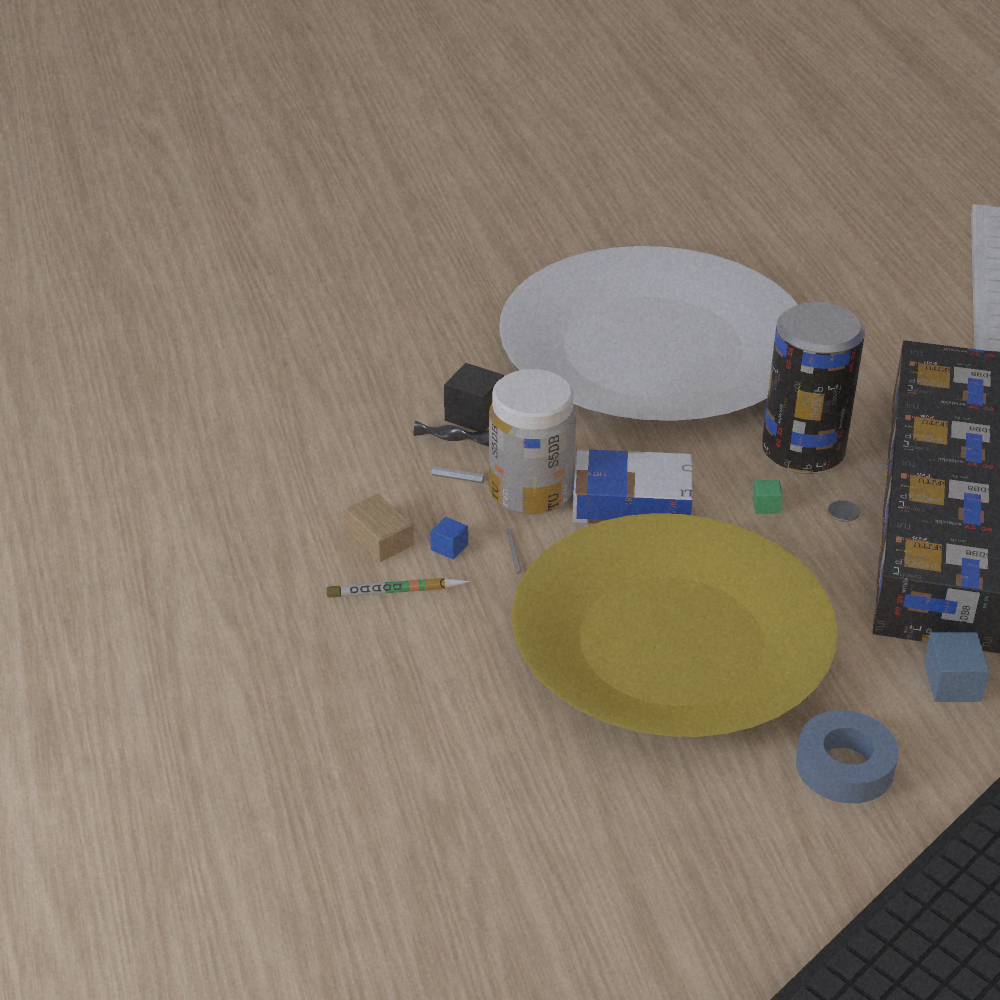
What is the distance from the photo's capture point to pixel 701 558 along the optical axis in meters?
1.288

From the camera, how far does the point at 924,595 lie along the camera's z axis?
3.967ft

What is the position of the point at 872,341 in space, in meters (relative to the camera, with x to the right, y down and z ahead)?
(0.322, -0.137, 1.524)

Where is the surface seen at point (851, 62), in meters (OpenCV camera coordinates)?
(0.387, -0.482, 1.944)

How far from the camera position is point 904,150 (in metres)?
1.789

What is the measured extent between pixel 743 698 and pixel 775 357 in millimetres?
291

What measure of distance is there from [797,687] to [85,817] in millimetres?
469

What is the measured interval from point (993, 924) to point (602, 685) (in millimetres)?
300

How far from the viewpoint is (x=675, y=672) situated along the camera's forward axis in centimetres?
120.7

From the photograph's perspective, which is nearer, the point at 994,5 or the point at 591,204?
the point at 591,204

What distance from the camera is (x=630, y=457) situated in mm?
1351

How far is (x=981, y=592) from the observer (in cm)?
119.7

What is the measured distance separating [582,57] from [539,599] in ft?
2.967

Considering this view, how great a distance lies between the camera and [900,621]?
122.8 centimetres

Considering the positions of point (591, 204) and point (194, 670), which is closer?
point (194, 670)

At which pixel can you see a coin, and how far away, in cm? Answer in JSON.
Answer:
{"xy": [843, 511], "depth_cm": 134.3}

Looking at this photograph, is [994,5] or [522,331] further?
[994,5]

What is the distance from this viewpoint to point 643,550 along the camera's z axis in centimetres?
129.2
